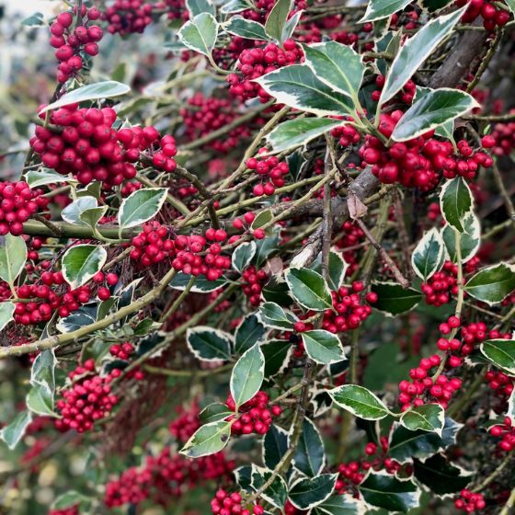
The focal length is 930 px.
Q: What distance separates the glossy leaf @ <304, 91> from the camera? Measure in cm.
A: About 56.9 cm.
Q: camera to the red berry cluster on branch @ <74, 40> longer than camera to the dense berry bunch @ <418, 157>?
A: Yes.
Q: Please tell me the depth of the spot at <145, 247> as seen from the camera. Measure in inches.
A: About 24.5 in.
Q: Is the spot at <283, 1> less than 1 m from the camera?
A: Yes.
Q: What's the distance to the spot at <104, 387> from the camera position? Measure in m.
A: About 0.788 m.
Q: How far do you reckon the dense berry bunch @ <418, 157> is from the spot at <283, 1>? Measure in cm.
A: About 17.9 cm.
